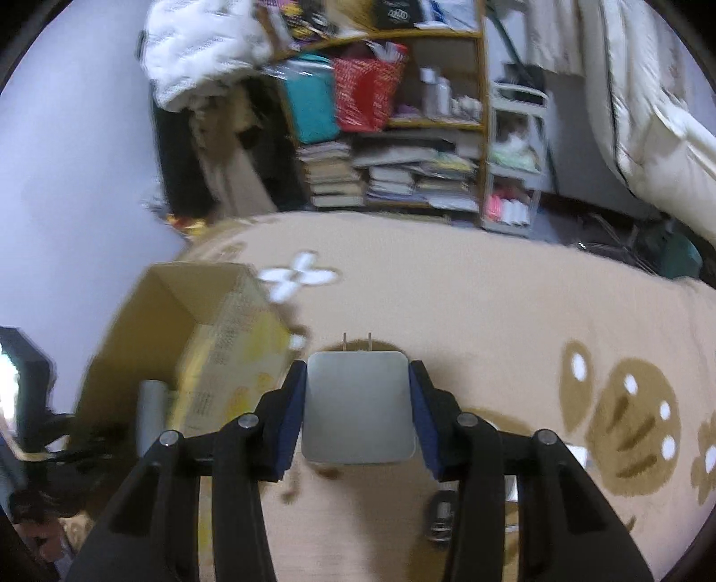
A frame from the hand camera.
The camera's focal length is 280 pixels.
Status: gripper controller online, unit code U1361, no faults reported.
Question: Checking: how far is pixel x=179, y=326 from my camera right now? Answer in millimetres. Number only.
Answer: 270

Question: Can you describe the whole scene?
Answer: A black gripper is holding a pale square plug-in adapter over a beige cloth decorated with brown and white shapes. An open cardboard box stands on the left, and a few small items lie on the cloth behind the gripper. In the background are shelves filled with papers, bags and bottles, along with hanging clothes or bedding.

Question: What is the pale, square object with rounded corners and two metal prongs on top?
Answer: It looks like a power adapter or charger with a two-pin plug.

Question: Pixel x=516, y=344 is how far from the camera? Answer in millimetres. Number only.
Answer: 236

Question: How far do you reckon pixel x=236, y=124 is from the grey square charger at x=357, y=405? Answer in millimetres. Number only.
Answer: 1066

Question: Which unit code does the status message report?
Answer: The status message reports unit code U1361.

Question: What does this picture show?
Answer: A black two-fingered gripper holds a pale square charger above a bed-like surface covered in beige patterned fabric, with an open box to the left and cluttered shelves behind.

Question: Which one is more in the foreground, the grey square charger at x=357, y=405 or the box at x=179, y=323?
Answer: grey square charger

